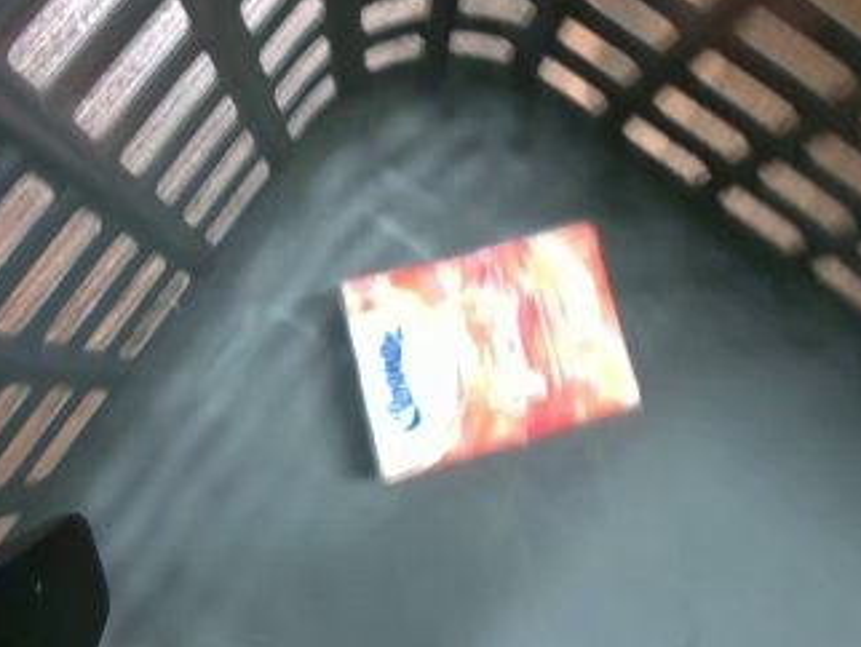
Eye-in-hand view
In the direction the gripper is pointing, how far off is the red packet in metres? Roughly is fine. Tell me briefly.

About 0.13 m, forward only.

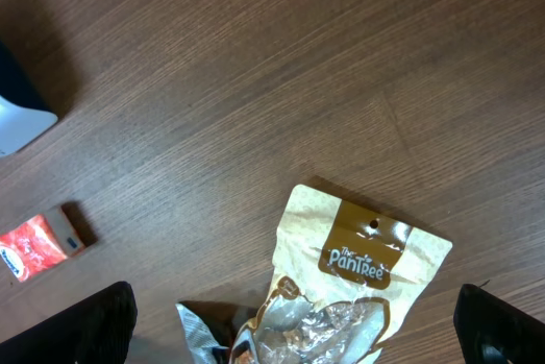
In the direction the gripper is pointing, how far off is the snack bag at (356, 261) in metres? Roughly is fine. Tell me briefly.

About 0.17 m, forward only.

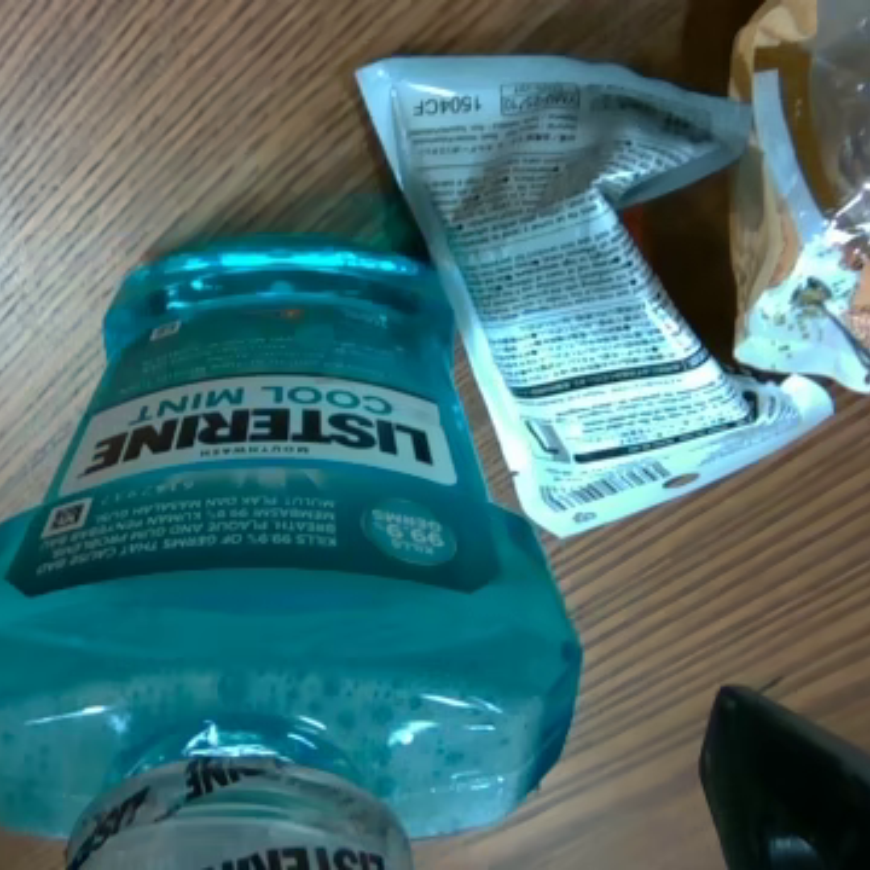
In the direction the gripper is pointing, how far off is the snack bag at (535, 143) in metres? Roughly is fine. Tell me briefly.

About 0.10 m, forward only.

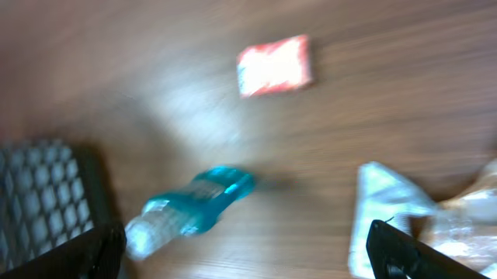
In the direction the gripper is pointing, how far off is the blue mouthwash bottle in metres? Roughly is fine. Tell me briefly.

About 0.11 m, forward only.

